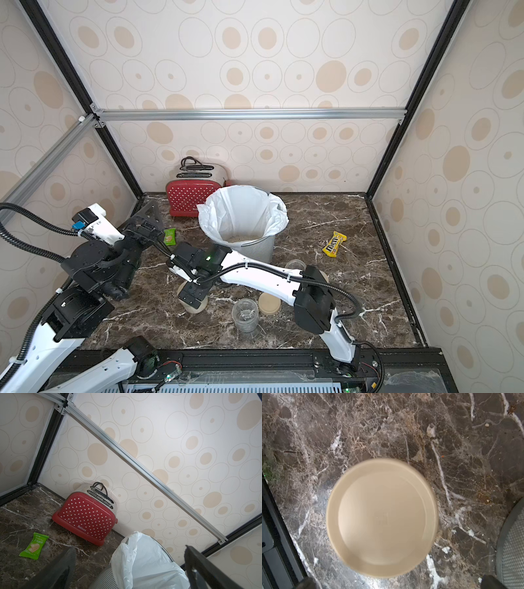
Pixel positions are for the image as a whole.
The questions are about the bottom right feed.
Centering the tool tip on the lid at pixel (381, 517) calls for a sideways translation of 0.012m to the left.
Along the tool axis, the lid at pixel (381, 517) sits beyond the tool tip by 0.035m.
The TCP, moving up or down in the tool frame to center on the lid at pixel (381, 517), needs to go 0.019m up.
